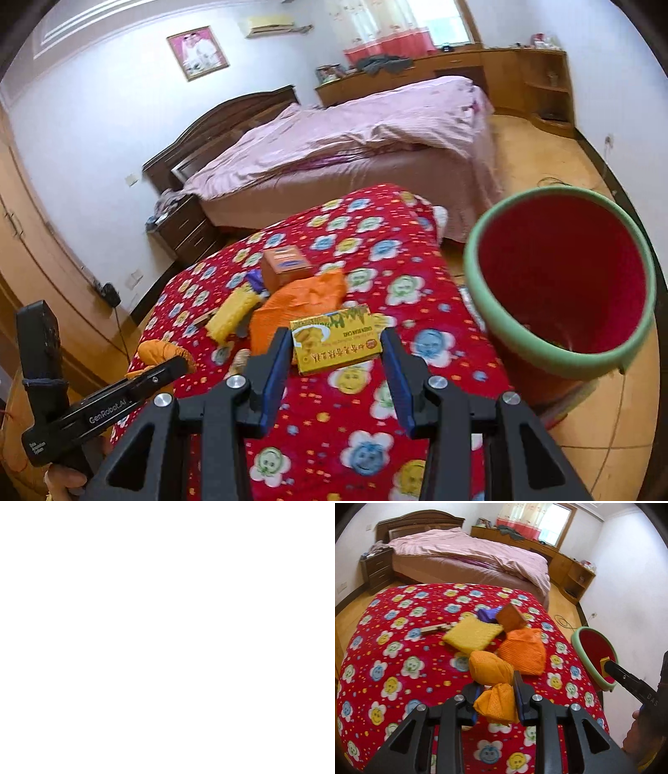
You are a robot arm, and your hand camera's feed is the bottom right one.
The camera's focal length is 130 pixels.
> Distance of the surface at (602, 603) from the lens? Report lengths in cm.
132.0 cm
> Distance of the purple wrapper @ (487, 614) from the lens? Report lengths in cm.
26.1 cm
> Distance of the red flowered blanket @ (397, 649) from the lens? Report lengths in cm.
17.4 cm
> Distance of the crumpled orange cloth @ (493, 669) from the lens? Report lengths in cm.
9.4 cm
